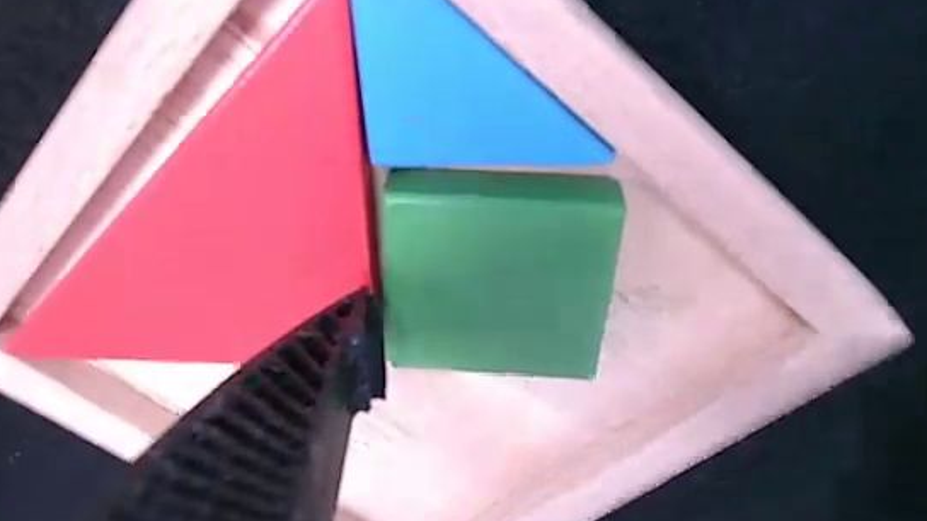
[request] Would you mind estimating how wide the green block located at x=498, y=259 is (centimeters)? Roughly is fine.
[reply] Around 4cm
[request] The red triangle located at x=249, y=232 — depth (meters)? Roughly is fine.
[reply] Around 0.13m
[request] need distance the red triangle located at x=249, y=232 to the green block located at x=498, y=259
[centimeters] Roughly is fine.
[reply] Around 4cm
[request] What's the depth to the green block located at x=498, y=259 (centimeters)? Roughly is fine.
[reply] Around 12cm
